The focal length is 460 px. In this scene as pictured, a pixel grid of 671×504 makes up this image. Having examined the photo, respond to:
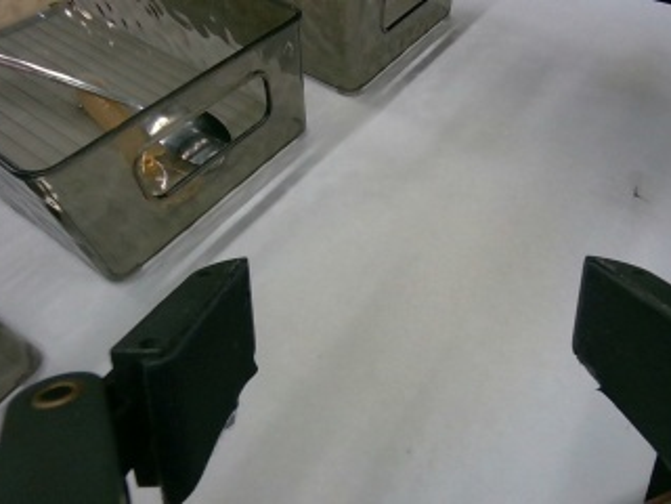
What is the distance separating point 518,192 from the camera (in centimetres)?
26.4

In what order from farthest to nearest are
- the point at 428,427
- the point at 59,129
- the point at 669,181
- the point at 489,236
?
the point at 59,129, the point at 669,181, the point at 489,236, the point at 428,427

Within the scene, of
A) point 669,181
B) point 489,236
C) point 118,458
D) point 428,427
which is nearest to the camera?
point 118,458

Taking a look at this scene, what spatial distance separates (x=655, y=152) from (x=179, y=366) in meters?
0.329

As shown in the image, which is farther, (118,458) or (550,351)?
(550,351)

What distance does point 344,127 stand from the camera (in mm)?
298

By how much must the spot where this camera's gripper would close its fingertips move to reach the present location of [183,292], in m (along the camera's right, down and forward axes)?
(-0.049, 0.001, -0.025)

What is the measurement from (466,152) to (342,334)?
0.147 m

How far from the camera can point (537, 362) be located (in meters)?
0.203

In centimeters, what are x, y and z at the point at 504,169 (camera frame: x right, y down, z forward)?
(10.6, -5.2, 27.5)

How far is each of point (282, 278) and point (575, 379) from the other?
0.148 m

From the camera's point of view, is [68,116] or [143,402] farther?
[68,116]

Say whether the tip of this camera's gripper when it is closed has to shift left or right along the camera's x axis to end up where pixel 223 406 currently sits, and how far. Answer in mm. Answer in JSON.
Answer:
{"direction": "left", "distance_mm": 41}

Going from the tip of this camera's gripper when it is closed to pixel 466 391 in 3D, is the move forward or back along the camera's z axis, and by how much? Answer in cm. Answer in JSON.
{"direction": "forward", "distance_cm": 8.6}

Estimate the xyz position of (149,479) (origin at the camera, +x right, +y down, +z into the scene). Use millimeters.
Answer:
(-28, 35, 71)

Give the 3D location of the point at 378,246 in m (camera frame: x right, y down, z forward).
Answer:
(0.023, -0.003, 0.242)

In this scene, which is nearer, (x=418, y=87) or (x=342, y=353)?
(x=342, y=353)

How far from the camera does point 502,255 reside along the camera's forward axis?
238 millimetres

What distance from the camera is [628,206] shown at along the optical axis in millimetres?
256

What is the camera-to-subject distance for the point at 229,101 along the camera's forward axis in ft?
1.000

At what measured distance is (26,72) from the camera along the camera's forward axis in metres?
0.332

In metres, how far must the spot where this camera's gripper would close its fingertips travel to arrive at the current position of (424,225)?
0.144

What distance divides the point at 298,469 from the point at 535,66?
1.069 feet

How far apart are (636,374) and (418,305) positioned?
0.146 metres

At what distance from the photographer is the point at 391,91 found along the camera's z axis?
319 mm

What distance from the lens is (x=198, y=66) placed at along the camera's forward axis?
1.077 feet

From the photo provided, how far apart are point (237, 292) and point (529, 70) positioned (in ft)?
1.085
